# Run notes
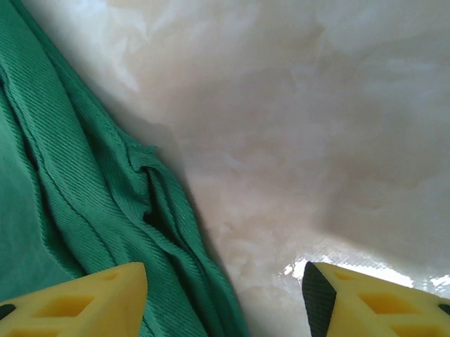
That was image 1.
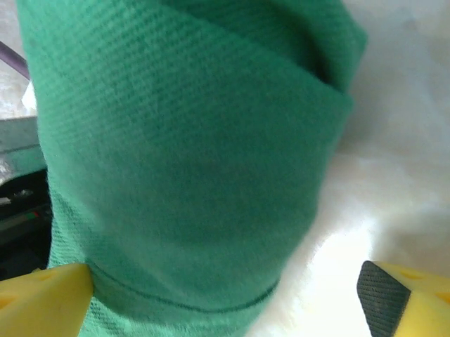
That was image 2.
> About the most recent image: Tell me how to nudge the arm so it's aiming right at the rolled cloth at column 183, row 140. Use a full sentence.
Lining up the fingers on the rolled cloth at column 183, row 140 means moving them 1.0 centimetres left and 5.2 centimetres up.
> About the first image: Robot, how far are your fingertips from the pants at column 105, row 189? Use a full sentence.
The gap from the gripper tips to the pants at column 105, row 189 is around 7.6 centimetres.
